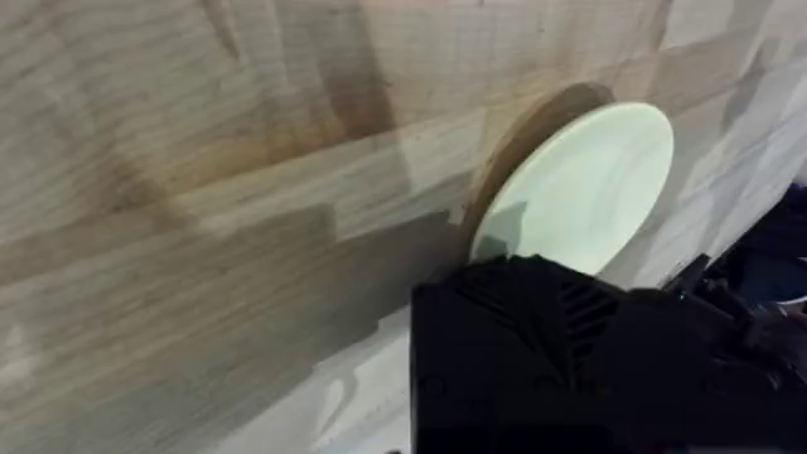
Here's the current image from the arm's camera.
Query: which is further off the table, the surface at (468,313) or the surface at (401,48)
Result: The surface at (468,313)
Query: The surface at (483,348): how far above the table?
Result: Roughly 0.057 metres
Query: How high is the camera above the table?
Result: Roughly 0.098 metres
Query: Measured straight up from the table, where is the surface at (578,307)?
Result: Roughly 0.062 metres
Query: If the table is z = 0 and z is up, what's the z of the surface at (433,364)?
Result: Roughly 0.053 metres
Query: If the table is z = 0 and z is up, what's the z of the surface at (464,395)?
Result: Roughly 0.064 metres
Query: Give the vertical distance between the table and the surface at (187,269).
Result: Roughly 0.000 metres
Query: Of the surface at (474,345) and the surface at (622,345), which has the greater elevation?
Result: The surface at (622,345)
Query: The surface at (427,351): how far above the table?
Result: Roughly 0.049 metres
